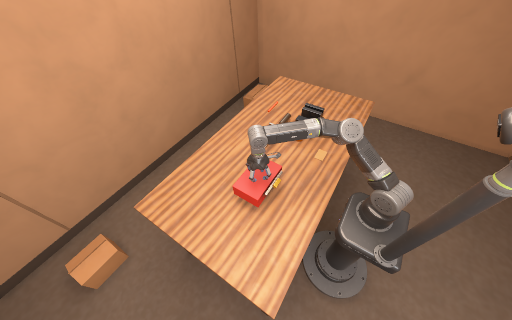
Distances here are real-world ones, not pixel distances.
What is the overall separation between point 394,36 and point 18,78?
304.1 centimetres

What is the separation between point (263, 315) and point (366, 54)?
9.009ft

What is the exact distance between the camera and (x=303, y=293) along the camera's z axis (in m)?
1.474

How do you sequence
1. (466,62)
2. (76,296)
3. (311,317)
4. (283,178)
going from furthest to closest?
1. (466,62)
2. (76,296)
3. (311,317)
4. (283,178)

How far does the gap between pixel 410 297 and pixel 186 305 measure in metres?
1.605

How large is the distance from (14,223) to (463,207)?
2398 mm

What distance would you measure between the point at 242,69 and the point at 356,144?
8.244ft

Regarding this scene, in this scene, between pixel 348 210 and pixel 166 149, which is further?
pixel 166 149

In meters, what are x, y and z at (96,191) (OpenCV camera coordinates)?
(-1.433, 0.283, 1.808)

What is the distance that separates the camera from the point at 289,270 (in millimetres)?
843

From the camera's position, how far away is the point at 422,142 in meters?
2.403

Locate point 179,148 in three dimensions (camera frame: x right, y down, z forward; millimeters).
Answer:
(-935, -140, 2460)

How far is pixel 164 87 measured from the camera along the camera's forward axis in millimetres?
1963

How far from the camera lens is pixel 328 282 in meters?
1.474

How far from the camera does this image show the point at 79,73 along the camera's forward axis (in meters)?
1.377

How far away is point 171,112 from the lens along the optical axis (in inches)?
84.70

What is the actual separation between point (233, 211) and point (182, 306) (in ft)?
3.243

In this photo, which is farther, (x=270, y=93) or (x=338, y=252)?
(x=270, y=93)

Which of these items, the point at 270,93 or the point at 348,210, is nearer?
the point at 348,210

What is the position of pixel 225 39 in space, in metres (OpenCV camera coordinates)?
(-0.361, -1.427, 2.384)

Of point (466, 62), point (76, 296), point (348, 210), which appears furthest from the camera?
point (466, 62)

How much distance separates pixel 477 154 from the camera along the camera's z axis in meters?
2.258

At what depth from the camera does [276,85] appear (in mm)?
1790
